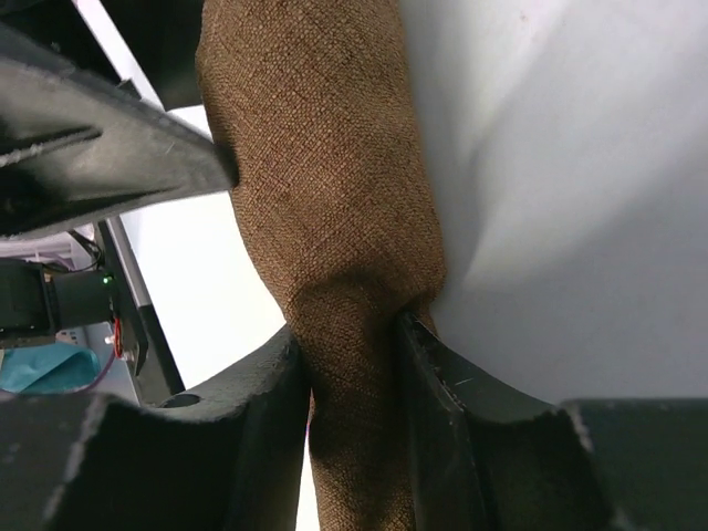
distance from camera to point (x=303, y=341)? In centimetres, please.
Roughly 11.7 centimetres.
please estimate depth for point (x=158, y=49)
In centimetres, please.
It's roughly 16.7 centimetres from the lens.
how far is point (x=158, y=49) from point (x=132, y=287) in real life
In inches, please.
Straight line: 13.6 inches.
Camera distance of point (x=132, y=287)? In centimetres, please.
Its depth is about 45.5 centimetres.
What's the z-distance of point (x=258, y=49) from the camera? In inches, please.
Point (x=258, y=49) sits about 4.1 inches away.
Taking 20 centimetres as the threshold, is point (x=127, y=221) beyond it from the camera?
yes
